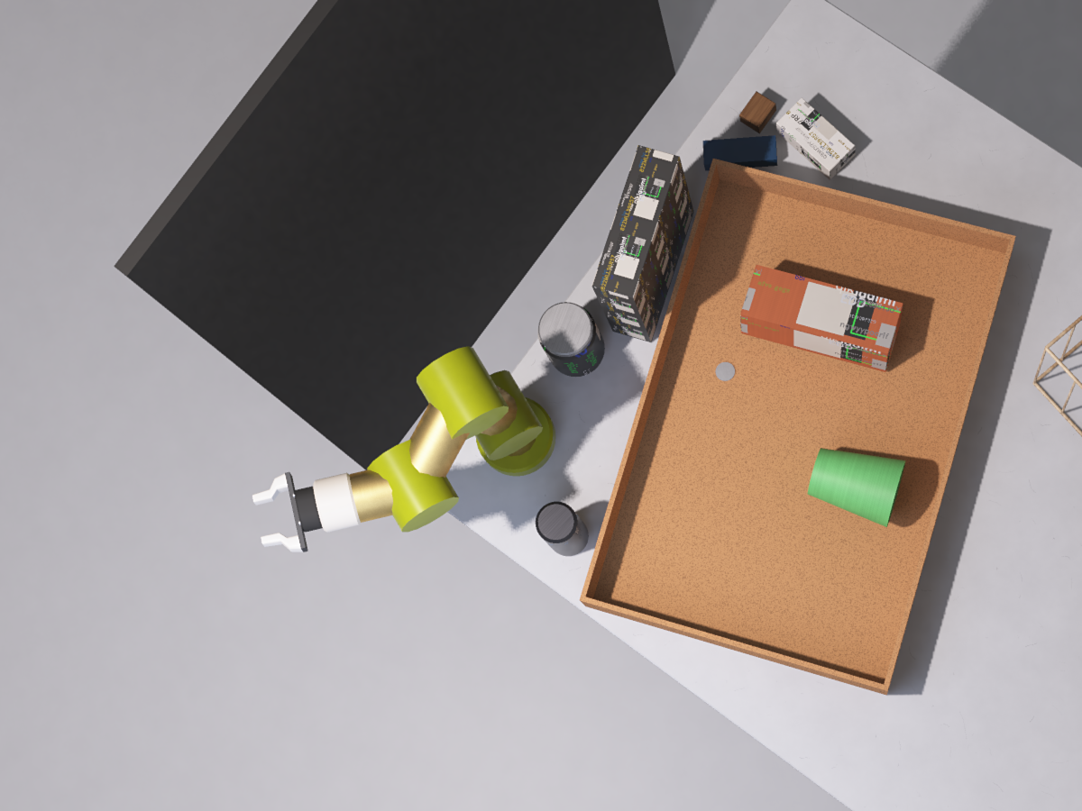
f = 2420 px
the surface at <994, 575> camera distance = 3.1 m
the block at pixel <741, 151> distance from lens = 3.2 m
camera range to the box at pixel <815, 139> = 3.2 m
